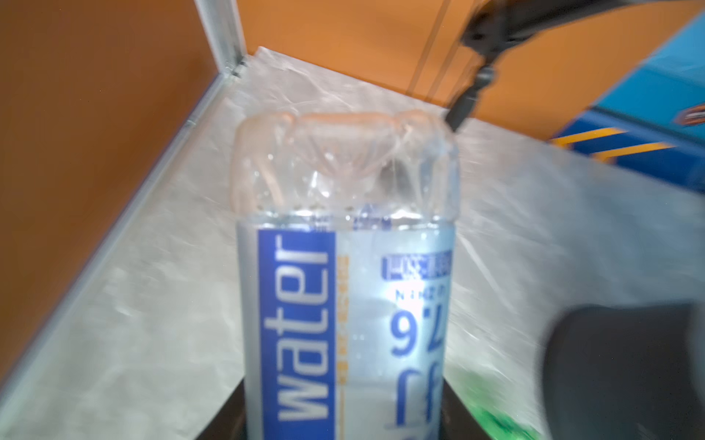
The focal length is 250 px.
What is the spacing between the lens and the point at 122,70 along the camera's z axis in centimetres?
30.2

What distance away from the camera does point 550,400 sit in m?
0.280

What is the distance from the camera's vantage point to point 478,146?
16.99 inches

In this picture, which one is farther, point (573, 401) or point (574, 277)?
point (574, 277)

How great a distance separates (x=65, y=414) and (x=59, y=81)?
0.302 meters

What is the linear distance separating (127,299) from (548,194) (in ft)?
1.999

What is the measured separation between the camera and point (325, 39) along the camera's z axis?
16.42 inches

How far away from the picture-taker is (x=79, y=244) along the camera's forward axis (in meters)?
0.307

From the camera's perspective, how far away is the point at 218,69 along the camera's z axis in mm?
470

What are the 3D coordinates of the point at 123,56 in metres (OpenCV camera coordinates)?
(-0.266, -0.181, 0.299)

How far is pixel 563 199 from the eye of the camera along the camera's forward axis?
40.9 centimetres

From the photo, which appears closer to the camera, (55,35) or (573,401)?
(55,35)

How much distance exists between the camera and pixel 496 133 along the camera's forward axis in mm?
450

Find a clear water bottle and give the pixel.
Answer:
(343, 266)

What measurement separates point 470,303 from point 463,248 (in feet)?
0.227

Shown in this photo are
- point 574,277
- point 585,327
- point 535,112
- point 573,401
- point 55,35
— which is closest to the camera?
point 55,35

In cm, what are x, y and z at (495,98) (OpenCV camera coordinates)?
(26.1, -18.8, 42.3)

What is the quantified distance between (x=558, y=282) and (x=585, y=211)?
146 millimetres
